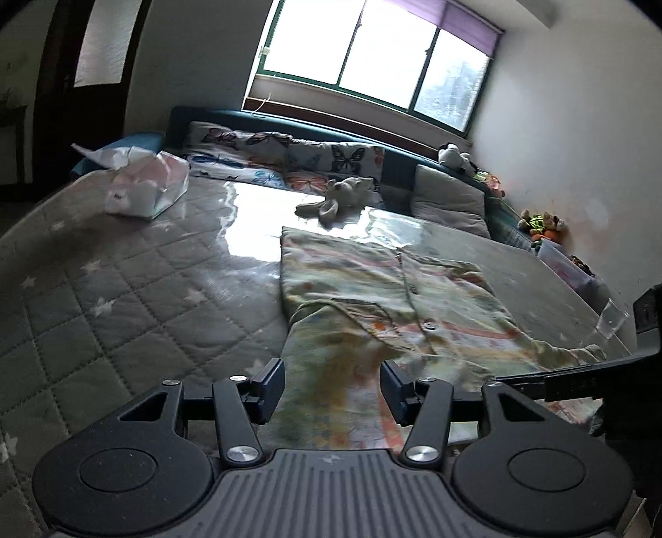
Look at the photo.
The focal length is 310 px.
What depth does the camera see the patterned shirt seen at (371, 286) at?
About 0.366 meters
Any idea how far the quilted bed seen at (123, 290) is from the patterned shirt seen at (371, 286)?
About 0.271 meters
Is the quilted bed seen at (123, 290) further back in the scene than the stuffed bunny seen at (336, 194)?
Nope
Who's farther from the camera here, the point at (530, 258) or the tissue box seen at (144, 186)?
The point at (530, 258)
Is the point at (247, 203) nearer to the camera than the point at (172, 259), or the other way round?
The point at (172, 259)
Please compare the point at (237, 144) and the point at (381, 415) and say which is nearer to the camera.
The point at (381, 415)
